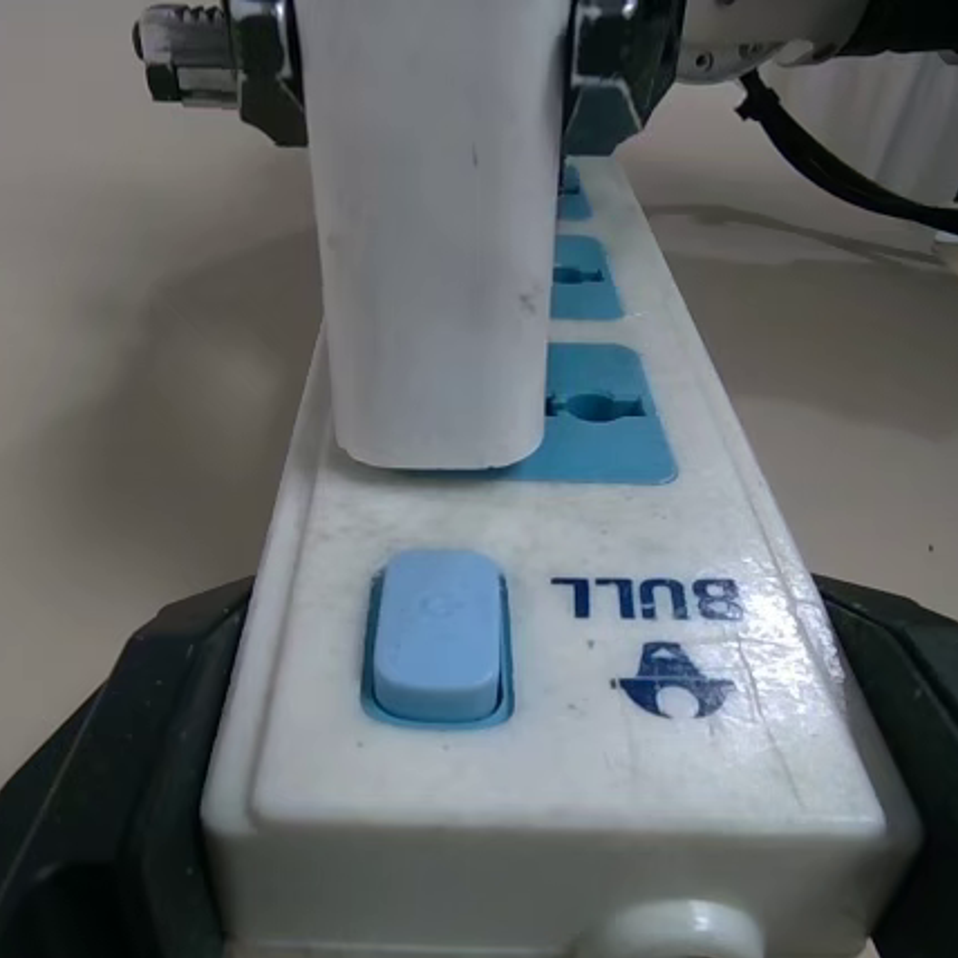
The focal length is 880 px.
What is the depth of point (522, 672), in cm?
7.9
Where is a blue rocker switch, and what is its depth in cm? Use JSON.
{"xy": [437, 639], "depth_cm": 7.7}
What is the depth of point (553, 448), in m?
0.10
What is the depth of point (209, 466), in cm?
15.4
